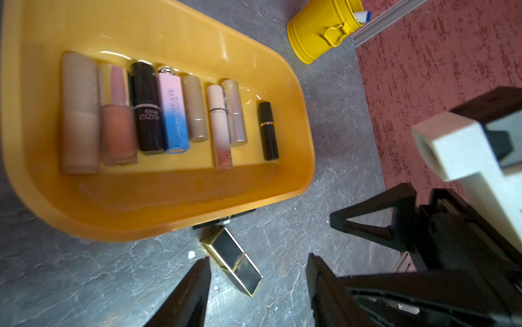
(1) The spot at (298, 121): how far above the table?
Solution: 5.2 cm
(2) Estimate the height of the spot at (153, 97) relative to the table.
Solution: 2.3 cm
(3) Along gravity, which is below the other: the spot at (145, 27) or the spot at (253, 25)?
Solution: the spot at (253, 25)
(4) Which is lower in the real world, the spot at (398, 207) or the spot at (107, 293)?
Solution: the spot at (107, 293)
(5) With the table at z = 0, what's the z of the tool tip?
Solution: 11.5 cm
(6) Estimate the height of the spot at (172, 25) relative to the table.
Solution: 5.1 cm
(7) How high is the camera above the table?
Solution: 19.5 cm
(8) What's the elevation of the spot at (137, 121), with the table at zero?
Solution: 1.9 cm
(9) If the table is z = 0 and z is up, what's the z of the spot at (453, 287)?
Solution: 17.7 cm
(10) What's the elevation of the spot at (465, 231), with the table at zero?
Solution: 18.5 cm
